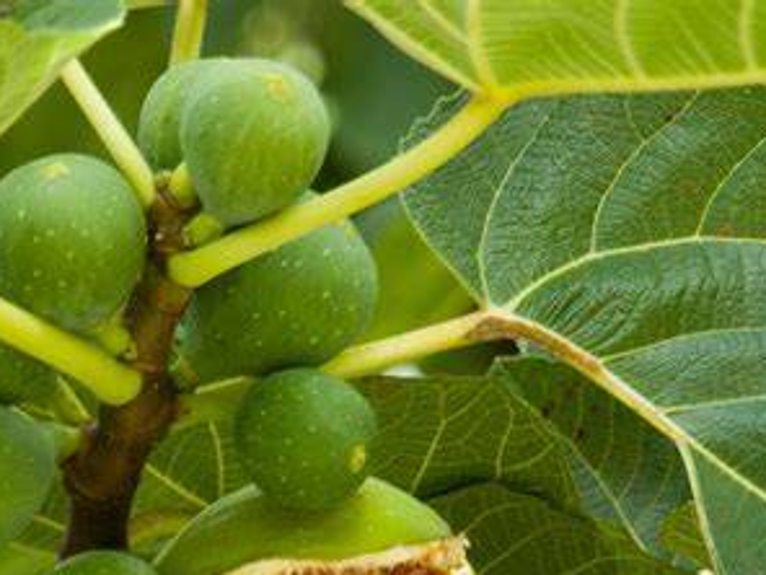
Tell me the width of the brown stem at x=138, y=418 in the real world.
Answer:
1.3 cm
Give the depth of the leaf stalk at x=337, y=198 relative to the camera.
Answer:
53.5 cm
Roughly how far is the brown stem at x=138, y=418 from the leaf stalk at x=337, y=198 in the actual scene?
Answer:
6.0 cm
